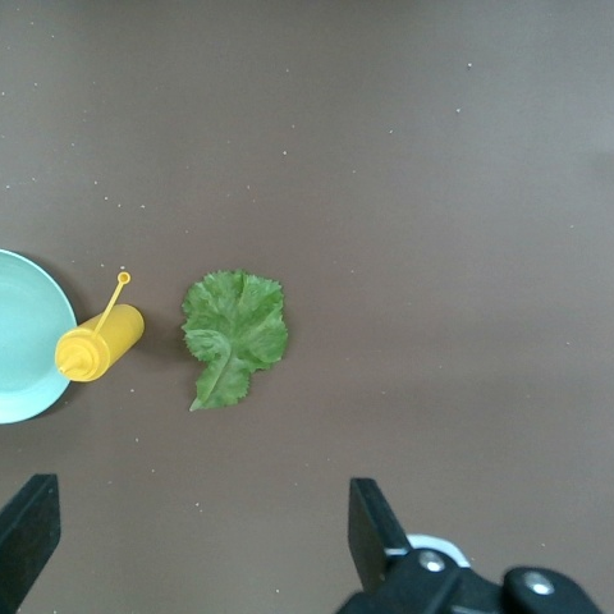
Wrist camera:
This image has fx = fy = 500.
Need the left-right offset of the yellow conical squeeze bottle wrt the fingertips. Round it.
=> left 4 inches
How far apart are the fingertips and the green lettuce leaf? Round it.
=> 15 inches
how far forward must the claw go to be level with the yellow conical squeeze bottle
Round it.
=> 10 inches
